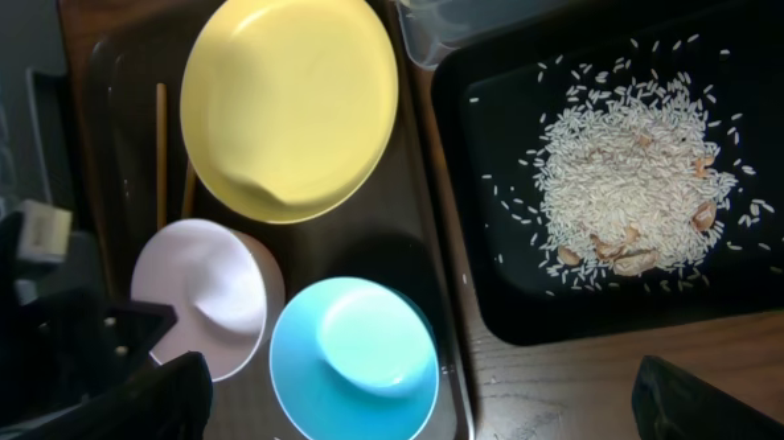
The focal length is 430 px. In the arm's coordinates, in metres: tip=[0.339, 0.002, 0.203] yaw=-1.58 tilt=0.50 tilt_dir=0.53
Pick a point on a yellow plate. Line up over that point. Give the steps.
Yellow plate: pixel (290, 98)
Spot straight below the gripper: (501, 284)
Offset right in the image ~ -0.164 m
Offset up in the image ~ 0.142 m
Image right, in the arm's axes = (cos(yaw), sin(yaw)) = (cos(-1.58), sin(-1.58)) = (-0.009, -1.000)
Image up, in the arm's axes = (-sin(yaw), cos(yaw)) = (1.000, -0.009)
Move = offset right * image right + offset up * image up = -0.164 * (-0.009, -1.000) + 0.142 * (1.000, -0.009) = (0.143, 0.163) m
Target = tip + move = (0.339, 0.002) + (0.143, 0.163) = (0.482, 0.165) m
Length of the move = sqrt(0.143**2 + 0.163**2) = 0.217 m
Lined up before the move (within 0.02 m)? 0.217 >= 0.02, so no
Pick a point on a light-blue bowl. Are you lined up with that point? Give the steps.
Light-blue bowl: pixel (354, 358)
Spot straight below the gripper: (501, 284)
Offset right in the image ~ -0.110 m
Offset up in the image ~ -0.060 m
Image right, in the arm's axes = (cos(yaw), sin(yaw)) = (cos(-1.58), sin(-1.58)) = (-0.009, -1.000)
Image up, in the arm's axes = (-sin(yaw), cos(yaw)) = (1.000, -0.009)
Move = offset right * image right + offset up * image up = -0.110 * (-0.009, -1.000) + (-0.060) * (1.000, -0.009) = (-0.059, 0.111) m
Target = tip + move = (0.339, 0.002) + (-0.059, 0.111) = (0.280, 0.113) m
Length of the move = sqrt((-0.059)**2 + 0.111**2) = 0.126 m
Lined up (within 0.02 m)? 0.126 >= 0.02, so no
